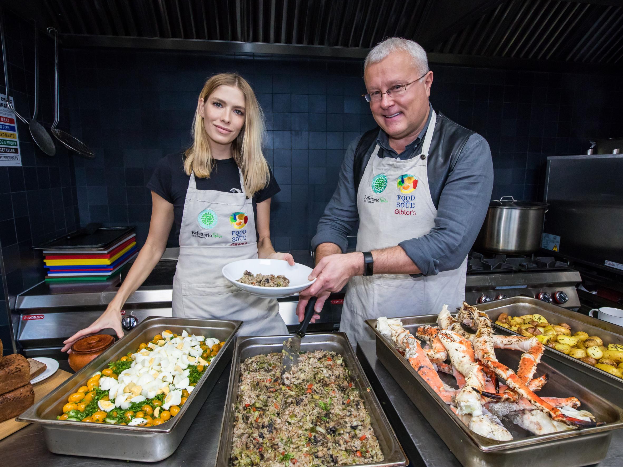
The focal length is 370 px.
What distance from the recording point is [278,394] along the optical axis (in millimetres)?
1122

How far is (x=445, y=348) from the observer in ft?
3.93

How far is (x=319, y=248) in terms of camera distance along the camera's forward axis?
1898 millimetres

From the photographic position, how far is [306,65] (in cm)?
326

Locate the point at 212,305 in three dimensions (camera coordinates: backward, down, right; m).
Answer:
(-2.00, 0.39, -0.53)

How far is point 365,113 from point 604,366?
2.74 m

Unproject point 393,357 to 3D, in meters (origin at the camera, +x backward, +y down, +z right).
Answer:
(-1.20, 0.40, 0.27)

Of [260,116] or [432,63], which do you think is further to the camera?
[432,63]

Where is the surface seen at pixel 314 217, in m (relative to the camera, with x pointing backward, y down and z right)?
(-3.51, -0.15, 0.03)

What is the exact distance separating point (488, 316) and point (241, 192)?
137 cm

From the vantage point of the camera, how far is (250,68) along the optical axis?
3190 millimetres

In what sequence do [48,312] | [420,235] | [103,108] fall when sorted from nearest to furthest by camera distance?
[420,235]
[48,312]
[103,108]

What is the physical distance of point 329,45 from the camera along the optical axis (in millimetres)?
3006

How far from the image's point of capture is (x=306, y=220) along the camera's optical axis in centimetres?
350

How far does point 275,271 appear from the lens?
1.77m

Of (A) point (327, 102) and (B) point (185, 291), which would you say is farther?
(A) point (327, 102)

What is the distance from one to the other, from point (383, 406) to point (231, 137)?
4.76 ft

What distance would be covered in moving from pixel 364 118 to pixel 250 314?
221 centimetres

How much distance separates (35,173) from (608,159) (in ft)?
14.0

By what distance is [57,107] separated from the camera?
280cm

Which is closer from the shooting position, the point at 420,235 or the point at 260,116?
the point at 420,235

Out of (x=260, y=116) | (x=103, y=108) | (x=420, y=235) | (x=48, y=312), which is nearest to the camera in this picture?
(x=420, y=235)

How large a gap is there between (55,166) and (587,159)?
168 inches
